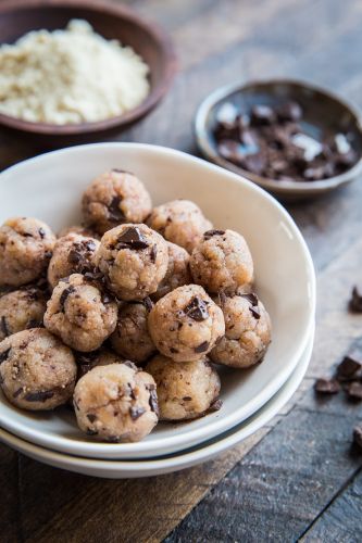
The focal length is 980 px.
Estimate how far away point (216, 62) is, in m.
0.63
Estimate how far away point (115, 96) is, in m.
0.55
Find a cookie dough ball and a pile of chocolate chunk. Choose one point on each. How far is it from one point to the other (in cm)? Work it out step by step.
Cookie dough ball: pixel (116, 403), depth ≈ 36.1 cm
Pile of chocolate chunk: pixel (279, 143), depth ≈ 57.3 cm
Offset across the image ≈ 14.7 cm
Depth offset = 57.3 − 36.1 = 21.2 cm
Straight-line distance = √(offset across the image² + depth offset²) = √(14.7² + 21.2²) = 25.8 cm
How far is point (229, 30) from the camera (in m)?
0.66
